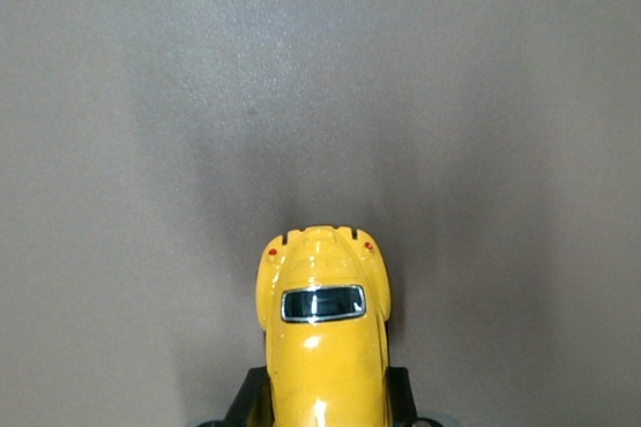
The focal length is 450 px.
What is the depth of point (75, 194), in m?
0.161
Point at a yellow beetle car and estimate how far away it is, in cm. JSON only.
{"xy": [323, 304], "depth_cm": 13.9}
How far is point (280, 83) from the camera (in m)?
0.159
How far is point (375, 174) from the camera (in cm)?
16.6
